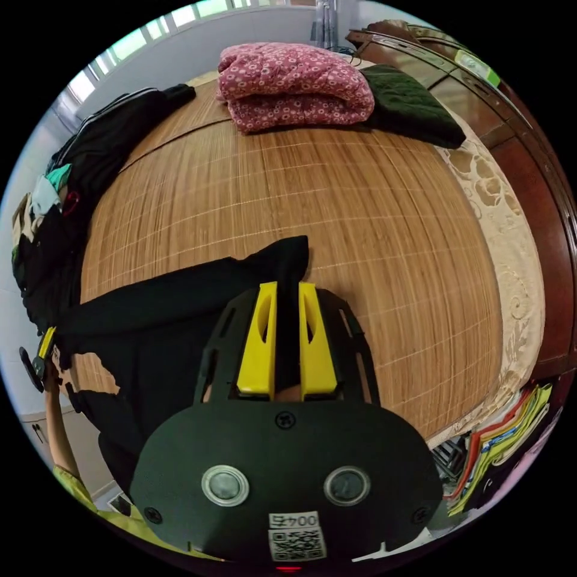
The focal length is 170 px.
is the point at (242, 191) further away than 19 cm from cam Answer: Yes
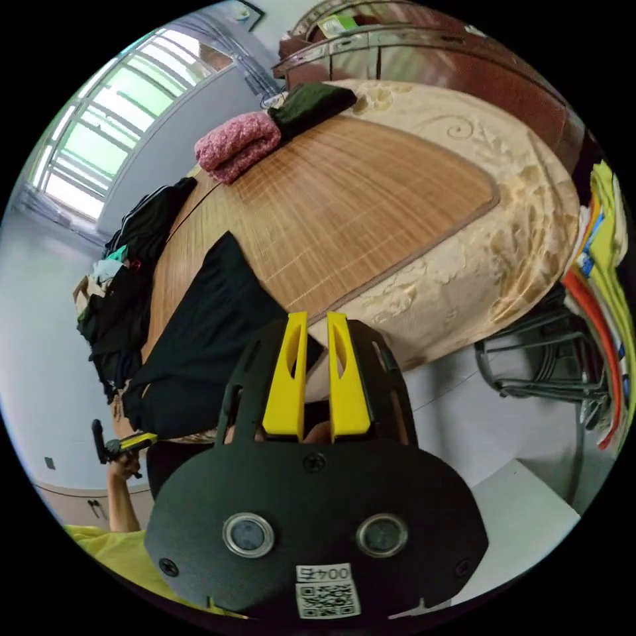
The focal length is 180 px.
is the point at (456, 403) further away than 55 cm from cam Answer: Yes
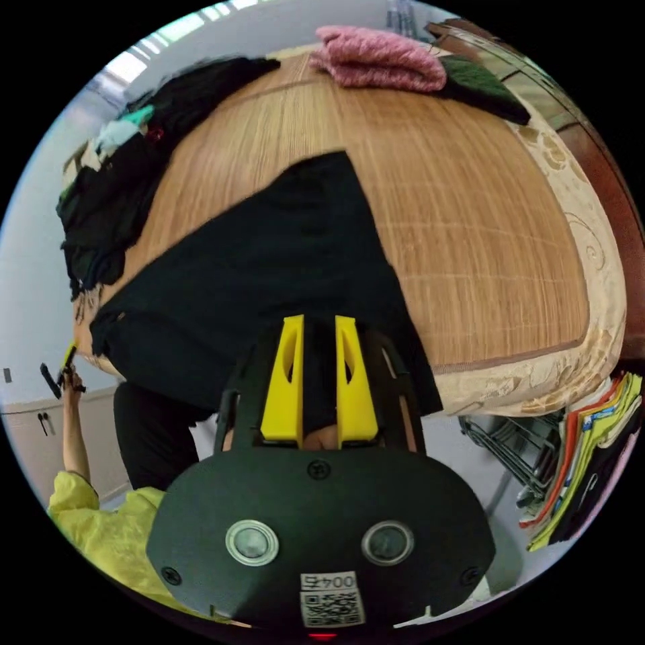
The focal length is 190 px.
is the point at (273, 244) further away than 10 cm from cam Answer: Yes
